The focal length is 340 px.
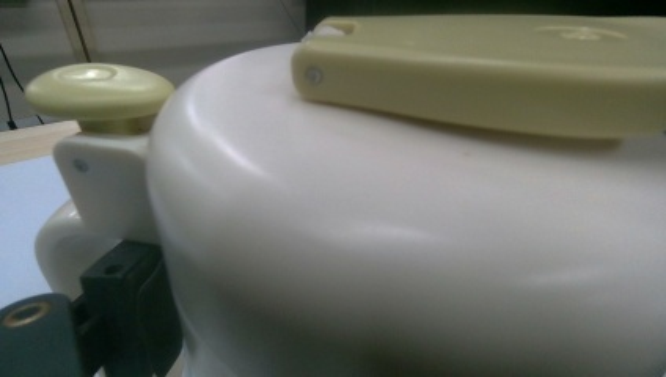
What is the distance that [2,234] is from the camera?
183 mm

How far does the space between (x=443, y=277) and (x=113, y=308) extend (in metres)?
0.058

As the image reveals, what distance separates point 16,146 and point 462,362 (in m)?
0.376

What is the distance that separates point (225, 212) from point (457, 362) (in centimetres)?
3.6

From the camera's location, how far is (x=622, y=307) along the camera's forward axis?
1.54 inches

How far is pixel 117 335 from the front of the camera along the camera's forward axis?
6.3 centimetres

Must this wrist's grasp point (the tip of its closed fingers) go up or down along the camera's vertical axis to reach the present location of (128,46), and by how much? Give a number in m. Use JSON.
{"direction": "up", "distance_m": 0.503}

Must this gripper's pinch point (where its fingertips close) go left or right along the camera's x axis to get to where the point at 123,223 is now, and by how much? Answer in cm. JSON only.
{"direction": "left", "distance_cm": 5.5}

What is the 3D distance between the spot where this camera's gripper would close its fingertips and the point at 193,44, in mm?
1407

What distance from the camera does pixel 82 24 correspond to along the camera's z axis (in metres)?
1.066

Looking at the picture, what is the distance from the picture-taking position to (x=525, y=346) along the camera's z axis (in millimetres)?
40

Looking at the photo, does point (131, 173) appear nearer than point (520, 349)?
No

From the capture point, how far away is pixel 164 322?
7.0 cm

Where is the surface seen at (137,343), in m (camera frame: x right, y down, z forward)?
(-0.037, 0.029, 0.063)

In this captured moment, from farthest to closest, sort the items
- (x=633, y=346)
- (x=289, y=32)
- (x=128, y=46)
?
1. (x=289, y=32)
2. (x=128, y=46)
3. (x=633, y=346)

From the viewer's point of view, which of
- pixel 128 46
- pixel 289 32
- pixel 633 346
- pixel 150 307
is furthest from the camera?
pixel 289 32

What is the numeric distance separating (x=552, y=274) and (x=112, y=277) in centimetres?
6.9

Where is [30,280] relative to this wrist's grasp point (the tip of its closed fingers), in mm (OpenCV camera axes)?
(-155, 37, 50)

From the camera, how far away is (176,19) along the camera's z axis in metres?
1.219

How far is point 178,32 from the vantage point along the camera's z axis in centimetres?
124.0

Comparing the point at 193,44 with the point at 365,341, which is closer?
the point at 365,341

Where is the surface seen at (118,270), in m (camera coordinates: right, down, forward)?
(-0.040, 0.015, 0.062)

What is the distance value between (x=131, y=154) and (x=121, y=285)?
0.025 m

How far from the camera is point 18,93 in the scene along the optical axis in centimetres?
101.5

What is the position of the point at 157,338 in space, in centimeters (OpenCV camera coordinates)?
(-3.5, 3.0, 6.8)

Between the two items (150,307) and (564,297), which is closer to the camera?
(564,297)
